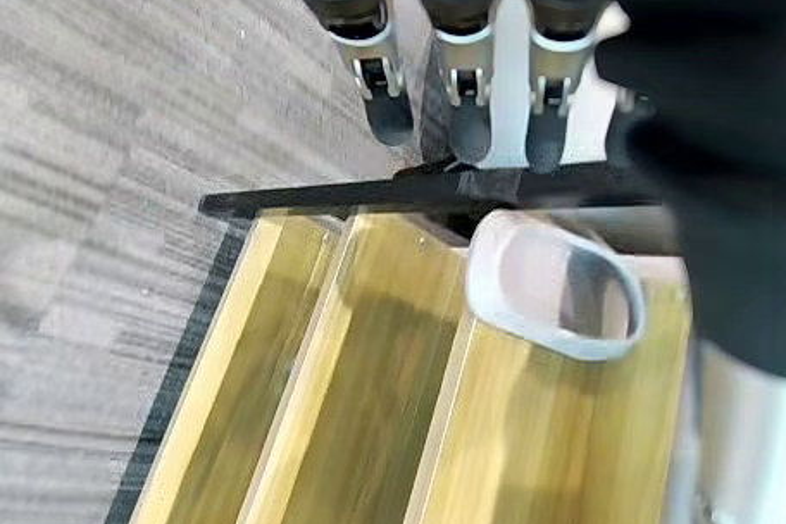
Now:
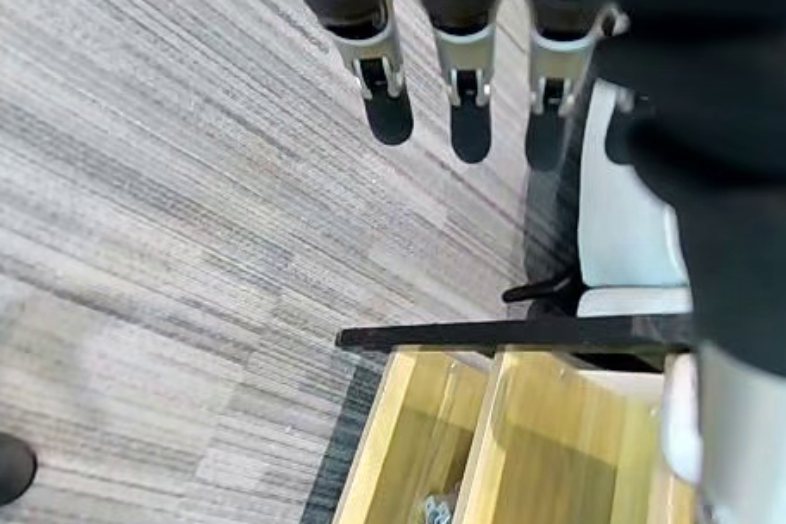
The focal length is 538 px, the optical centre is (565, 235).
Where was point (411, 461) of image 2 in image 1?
[278, 327]
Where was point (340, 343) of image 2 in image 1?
[204, 209]
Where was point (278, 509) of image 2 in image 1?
[137, 367]
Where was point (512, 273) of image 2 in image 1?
[406, 152]
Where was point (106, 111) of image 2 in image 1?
out of view
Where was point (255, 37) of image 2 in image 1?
out of view
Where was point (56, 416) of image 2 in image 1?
out of view
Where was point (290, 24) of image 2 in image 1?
out of view
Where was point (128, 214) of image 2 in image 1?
out of view
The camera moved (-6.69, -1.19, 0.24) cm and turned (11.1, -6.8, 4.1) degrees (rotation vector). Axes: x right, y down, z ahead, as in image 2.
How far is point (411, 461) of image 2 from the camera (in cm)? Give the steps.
Same point in image 1: (278, 327)
Lens distortion: small
Without the rotation = (278, 327) rotated by (-11.1, 6.8, -4.1) degrees = (353, 450)
Disparity in x = 353 − 411 = -58 px
Pixels from centre = 353 − 565 = -212 px
Depth = (focal length × move right − pixels from centre × move ahead) / disparity = (538 × (-6.69) − (-212) × 0.24) / (-58) = (-3599.22 − (-50.88)) / (-58) = -3548.34 / (-58) = 61.2 cm
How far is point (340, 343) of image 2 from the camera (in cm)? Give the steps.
Same point in image 1: (204, 209)
Lens distortion: small
Without the rotation = (204, 209) rotated by (-11.1, 6.8, -4.1) degrees = (289, 334)
Disparity in x = 289 − 340 = -51 px
Pixels from centre = 289 − 565 = -276 px
Depth = (focal length × move right − pixels from centre × move ahead) / disparity = (538 × (-6.69) − (-276) × 0.24) / (-51) = (-3599.22 − (-66.24)) / (-51) = -3532.98 / (-51) = 69.3 cm
